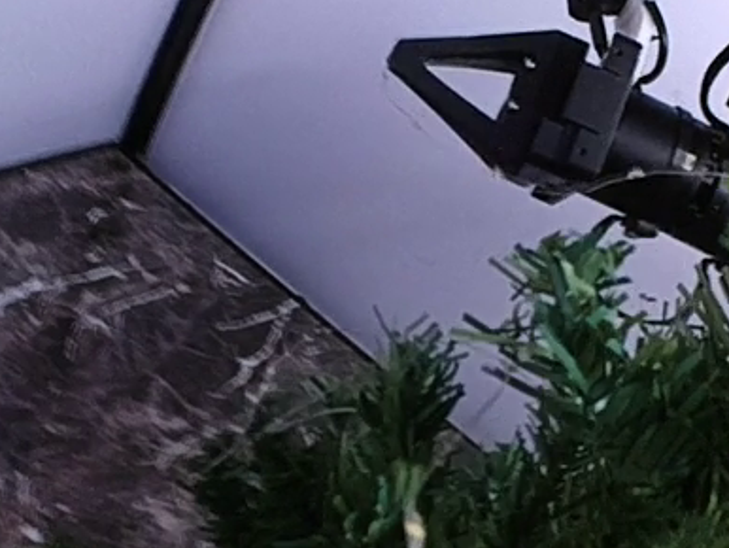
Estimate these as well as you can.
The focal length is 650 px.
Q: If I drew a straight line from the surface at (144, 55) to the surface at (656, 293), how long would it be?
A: 0.635 m.
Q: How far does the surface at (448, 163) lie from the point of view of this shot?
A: 0.659 m.
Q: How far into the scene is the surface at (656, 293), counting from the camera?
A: 0.605 m.
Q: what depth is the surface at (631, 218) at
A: 0.277 m.
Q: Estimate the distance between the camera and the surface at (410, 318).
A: 0.734 m.
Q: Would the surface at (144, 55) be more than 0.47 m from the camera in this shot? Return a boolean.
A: True
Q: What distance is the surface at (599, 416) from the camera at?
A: 0.120 m.
